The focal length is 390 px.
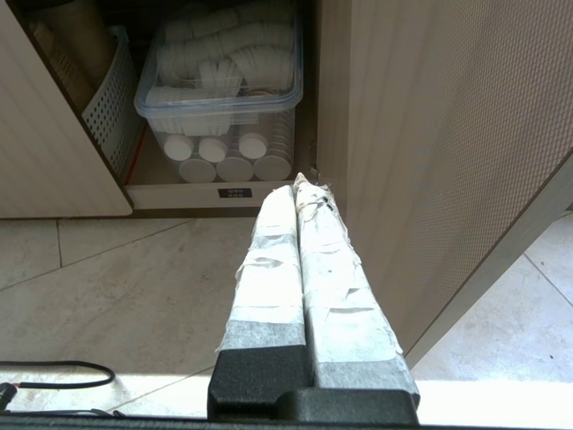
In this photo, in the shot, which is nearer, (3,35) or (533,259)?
(3,35)

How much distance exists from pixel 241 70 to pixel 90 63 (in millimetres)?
320

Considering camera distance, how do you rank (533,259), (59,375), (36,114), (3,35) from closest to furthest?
(3,35) < (36,114) < (59,375) < (533,259)

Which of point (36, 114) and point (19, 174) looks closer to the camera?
point (36, 114)

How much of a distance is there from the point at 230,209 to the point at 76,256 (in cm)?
36.6

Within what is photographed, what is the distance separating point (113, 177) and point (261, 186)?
295 millimetres

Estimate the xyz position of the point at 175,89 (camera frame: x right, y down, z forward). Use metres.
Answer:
(-0.203, -0.228, 0.691)

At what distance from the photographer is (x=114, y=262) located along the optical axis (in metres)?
0.836

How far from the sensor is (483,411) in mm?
648

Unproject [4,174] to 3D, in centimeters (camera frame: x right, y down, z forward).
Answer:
(-56.3, -8.2, 72.8)

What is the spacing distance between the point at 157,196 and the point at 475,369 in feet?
2.305

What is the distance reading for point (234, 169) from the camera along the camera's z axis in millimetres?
805

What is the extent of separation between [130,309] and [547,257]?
2.833 feet

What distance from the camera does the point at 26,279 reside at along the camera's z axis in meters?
0.816

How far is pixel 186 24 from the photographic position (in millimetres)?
820

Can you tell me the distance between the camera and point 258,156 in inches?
30.29

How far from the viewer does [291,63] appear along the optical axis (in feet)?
2.504

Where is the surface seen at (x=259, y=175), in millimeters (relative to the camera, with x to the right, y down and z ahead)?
(-60, -83, 820)

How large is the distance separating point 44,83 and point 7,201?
39.3cm

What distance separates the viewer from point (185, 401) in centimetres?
66.7

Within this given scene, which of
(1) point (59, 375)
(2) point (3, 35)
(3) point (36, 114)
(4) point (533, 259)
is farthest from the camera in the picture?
(4) point (533, 259)

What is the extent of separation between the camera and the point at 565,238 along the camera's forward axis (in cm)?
84.0

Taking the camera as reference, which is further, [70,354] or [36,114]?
[70,354]
